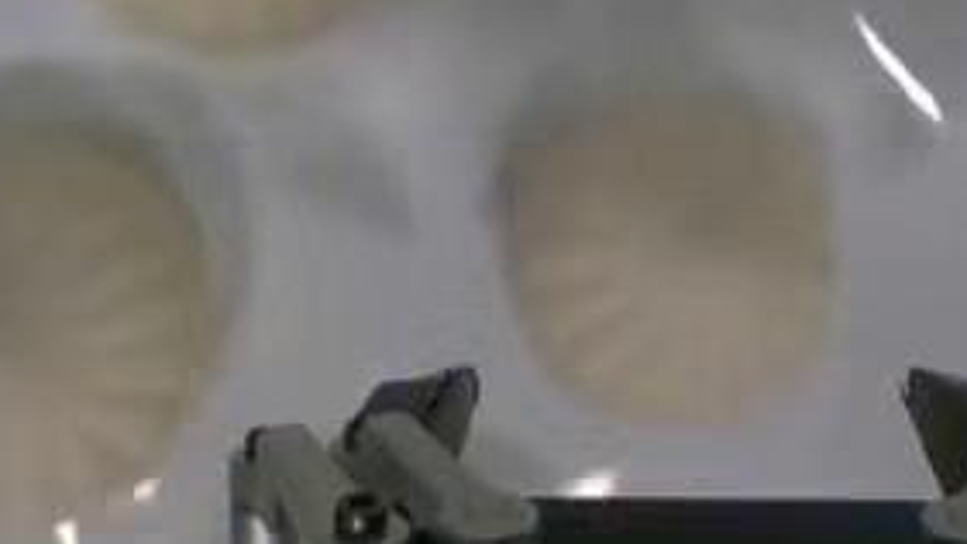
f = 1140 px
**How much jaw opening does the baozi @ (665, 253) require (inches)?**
about 3.4 in

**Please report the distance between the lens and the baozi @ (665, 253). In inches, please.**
about 11.4 in

